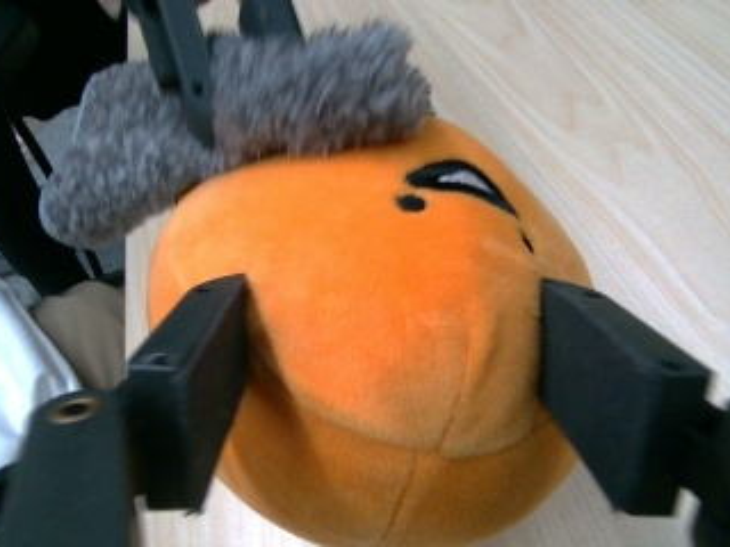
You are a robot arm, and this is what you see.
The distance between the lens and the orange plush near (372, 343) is 95mm.
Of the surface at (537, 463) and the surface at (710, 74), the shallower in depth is the surface at (537, 463).
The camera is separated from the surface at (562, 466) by 97mm.
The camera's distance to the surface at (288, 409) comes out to 84mm.
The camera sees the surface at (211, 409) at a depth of 71mm.
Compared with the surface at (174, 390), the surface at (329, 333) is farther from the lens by 38mm.
